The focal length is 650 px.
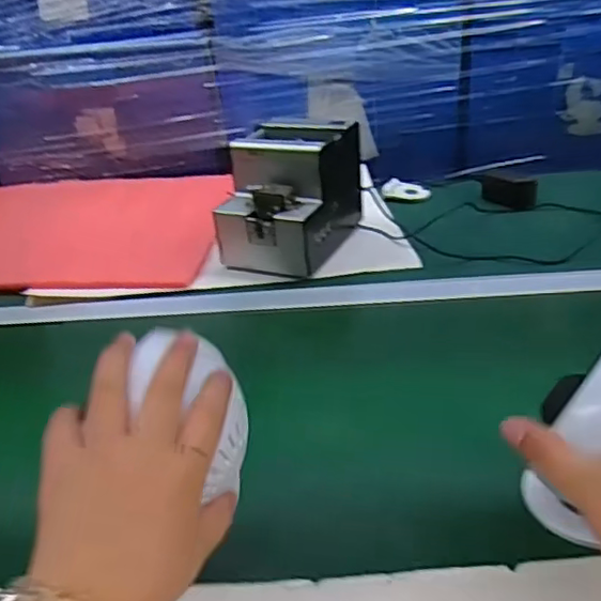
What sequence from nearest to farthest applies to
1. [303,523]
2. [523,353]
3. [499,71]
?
1. [523,353]
2. [303,523]
3. [499,71]

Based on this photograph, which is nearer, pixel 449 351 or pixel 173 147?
pixel 449 351

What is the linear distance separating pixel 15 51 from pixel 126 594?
1022mm

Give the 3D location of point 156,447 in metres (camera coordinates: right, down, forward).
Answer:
(-0.065, 0.067, 0.292)

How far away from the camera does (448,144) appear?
1.122 m

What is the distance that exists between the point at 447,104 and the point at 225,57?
0.381m

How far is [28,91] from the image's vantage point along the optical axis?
1.070m

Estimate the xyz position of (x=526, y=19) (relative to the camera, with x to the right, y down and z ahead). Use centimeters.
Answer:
(36.0, -44.7, 104.5)

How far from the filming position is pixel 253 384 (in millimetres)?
982

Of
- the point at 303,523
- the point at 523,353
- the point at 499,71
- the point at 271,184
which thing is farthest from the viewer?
the point at 499,71

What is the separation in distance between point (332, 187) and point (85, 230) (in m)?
0.527

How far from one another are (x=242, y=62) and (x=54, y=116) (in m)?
0.327

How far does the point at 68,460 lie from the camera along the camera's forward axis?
0.299 meters

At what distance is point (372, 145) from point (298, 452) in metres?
0.524

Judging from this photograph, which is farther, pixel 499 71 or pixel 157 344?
pixel 499 71

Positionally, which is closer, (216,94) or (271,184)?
(271,184)

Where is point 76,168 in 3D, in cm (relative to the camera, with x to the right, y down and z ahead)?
(-39.7, -23.4, 115.0)

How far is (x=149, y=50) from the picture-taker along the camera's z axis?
1.050 meters

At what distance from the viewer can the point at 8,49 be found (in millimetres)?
1047

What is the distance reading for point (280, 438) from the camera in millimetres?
990

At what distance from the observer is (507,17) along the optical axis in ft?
3.406

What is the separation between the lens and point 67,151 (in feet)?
3.715

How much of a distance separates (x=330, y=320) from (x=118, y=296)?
32.0 cm
